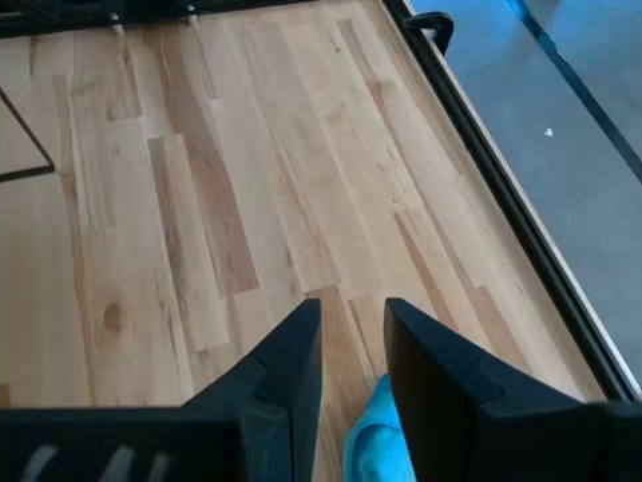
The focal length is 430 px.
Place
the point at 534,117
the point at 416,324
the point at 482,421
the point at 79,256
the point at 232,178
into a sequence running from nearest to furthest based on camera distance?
the point at 482,421, the point at 416,324, the point at 79,256, the point at 232,178, the point at 534,117

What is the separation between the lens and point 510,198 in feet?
1.816

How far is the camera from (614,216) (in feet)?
5.516

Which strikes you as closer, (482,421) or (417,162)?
(482,421)

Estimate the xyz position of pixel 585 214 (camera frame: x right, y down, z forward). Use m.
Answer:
(1.013, -0.100, 1.669)

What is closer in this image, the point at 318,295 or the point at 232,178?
the point at 318,295

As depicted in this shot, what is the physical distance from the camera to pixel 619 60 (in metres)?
2.115

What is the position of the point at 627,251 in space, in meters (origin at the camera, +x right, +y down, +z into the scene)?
(1.140, 0.038, 1.614)

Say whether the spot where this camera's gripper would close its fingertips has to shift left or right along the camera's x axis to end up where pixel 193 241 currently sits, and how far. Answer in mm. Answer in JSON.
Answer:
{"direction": "left", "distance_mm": 154}

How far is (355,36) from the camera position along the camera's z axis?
0.677 meters

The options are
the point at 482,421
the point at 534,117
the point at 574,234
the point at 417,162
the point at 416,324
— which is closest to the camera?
the point at 482,421

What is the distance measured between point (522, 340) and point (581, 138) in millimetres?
1718

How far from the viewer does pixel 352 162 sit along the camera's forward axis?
566 mm

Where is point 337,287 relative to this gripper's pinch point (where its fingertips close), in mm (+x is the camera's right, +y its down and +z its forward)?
(9, 33, 378)

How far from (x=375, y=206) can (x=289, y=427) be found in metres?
0.495

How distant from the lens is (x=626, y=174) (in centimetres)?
178.5

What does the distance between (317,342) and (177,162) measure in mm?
502

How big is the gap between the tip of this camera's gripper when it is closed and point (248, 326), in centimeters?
36.5

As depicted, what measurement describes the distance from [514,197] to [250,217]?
1.092 ft

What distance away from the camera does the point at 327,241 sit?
51.1 centimetres

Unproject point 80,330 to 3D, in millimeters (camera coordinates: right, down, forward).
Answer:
(-243, 90, 435)

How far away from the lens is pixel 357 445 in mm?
388

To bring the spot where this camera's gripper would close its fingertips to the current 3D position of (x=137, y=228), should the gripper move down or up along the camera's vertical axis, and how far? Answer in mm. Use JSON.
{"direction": "up", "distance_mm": 33}

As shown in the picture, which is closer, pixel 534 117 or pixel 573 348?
pixel 573 348

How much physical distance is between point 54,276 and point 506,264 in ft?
1.676

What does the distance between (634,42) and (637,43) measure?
0.047ft

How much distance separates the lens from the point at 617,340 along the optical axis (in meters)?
1.447
